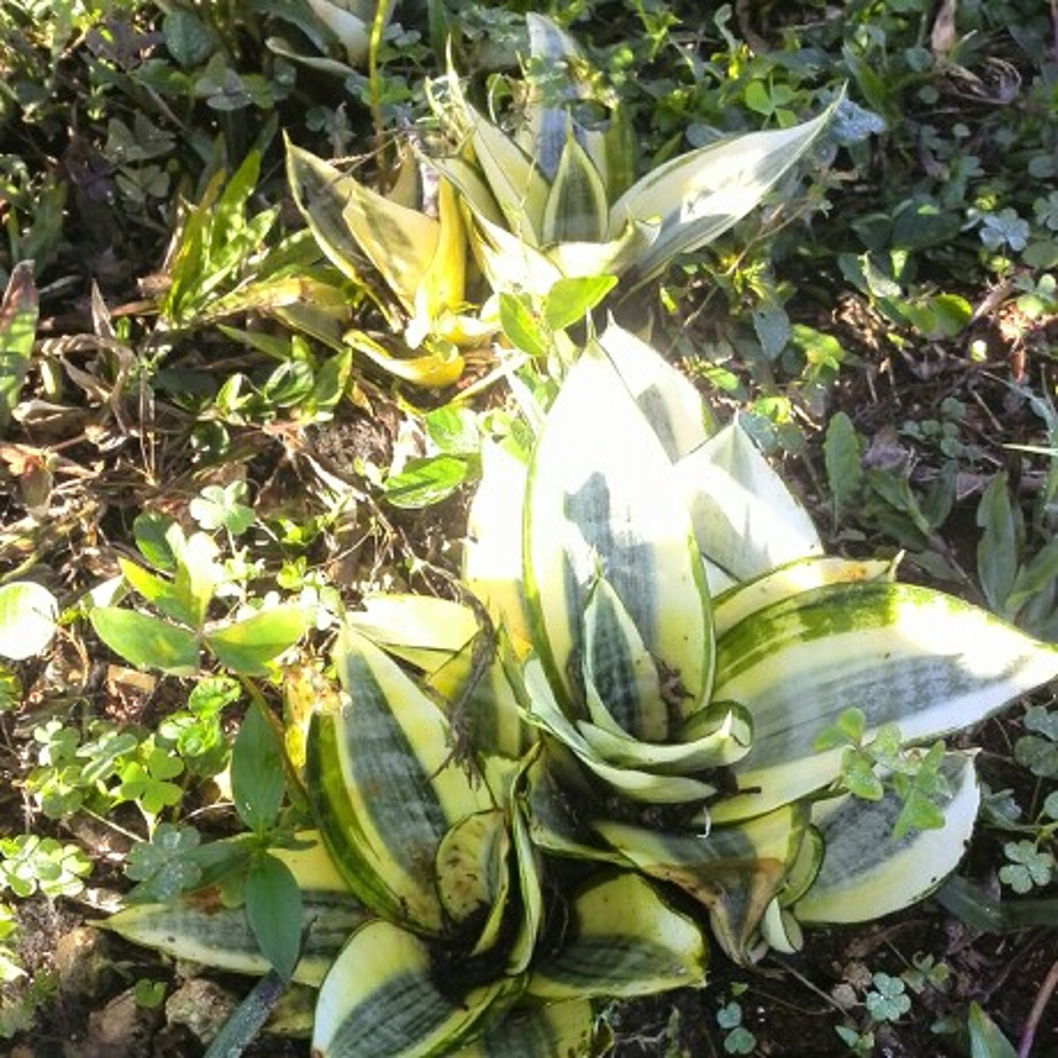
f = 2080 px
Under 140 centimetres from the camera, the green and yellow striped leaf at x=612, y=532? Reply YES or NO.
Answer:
YES.
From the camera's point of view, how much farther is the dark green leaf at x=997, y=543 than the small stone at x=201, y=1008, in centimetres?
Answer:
10.6 centimetres.
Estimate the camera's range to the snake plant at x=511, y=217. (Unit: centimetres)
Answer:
73.9 centimetres.
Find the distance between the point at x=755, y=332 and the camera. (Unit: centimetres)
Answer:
79.9 centimetres.
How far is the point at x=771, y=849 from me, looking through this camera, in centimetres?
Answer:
58.5 centimetres.
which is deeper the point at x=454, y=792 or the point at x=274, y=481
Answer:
The point at x=274, y=481.
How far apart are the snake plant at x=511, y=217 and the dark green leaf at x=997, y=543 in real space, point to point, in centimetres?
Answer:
20.8 centimetres.
